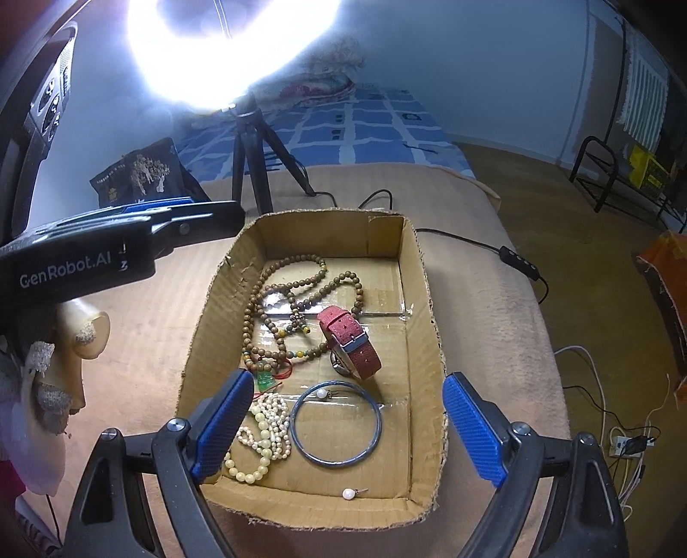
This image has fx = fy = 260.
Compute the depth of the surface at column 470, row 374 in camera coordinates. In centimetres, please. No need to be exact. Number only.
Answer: 21
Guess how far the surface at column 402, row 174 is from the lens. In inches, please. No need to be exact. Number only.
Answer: 16
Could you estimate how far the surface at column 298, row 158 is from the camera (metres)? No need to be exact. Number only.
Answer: 0.51
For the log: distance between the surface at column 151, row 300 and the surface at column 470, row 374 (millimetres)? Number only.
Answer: 387
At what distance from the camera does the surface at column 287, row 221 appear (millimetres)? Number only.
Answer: 263
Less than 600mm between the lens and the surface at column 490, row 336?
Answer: yep
